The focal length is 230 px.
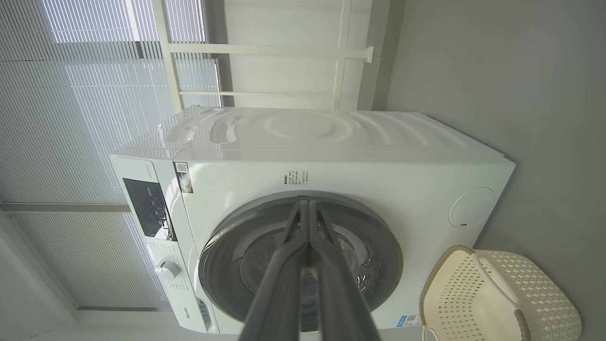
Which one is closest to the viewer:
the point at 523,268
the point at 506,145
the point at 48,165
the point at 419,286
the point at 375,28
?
the point at 523,268

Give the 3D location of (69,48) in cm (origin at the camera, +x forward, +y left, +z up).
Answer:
(105.7, 112.2, 59.1)

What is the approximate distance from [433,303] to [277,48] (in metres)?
1.075

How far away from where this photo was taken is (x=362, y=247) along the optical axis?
512mm

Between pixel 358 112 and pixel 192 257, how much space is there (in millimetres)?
614

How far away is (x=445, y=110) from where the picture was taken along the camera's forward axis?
2.201ft

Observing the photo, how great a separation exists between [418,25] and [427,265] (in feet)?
2.588

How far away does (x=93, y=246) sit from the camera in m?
1.592

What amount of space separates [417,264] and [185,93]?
1.194 m

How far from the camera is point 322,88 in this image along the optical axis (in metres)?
1.135

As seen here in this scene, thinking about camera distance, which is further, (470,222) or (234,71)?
(234,71)

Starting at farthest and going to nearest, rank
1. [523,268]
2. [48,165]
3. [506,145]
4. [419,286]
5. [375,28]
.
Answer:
[48,165]
[375,28]
[419,286]
[506,145]
[523,268]

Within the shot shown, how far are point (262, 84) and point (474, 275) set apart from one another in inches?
42.20

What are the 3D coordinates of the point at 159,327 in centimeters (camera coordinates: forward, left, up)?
(183.0, 115.5, -128.9)

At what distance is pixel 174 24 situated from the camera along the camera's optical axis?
1021mm

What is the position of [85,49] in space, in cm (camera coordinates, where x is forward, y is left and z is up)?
(106.5, 104.4, 58.7)

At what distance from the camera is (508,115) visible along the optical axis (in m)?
0.472

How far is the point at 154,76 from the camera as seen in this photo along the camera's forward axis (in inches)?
44.89

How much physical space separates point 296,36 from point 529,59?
86.3 centimetres

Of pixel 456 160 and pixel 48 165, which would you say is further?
pixel 48 165

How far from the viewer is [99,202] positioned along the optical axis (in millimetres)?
1445

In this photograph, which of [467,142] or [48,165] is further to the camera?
[48,165]

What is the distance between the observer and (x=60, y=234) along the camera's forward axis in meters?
1.530
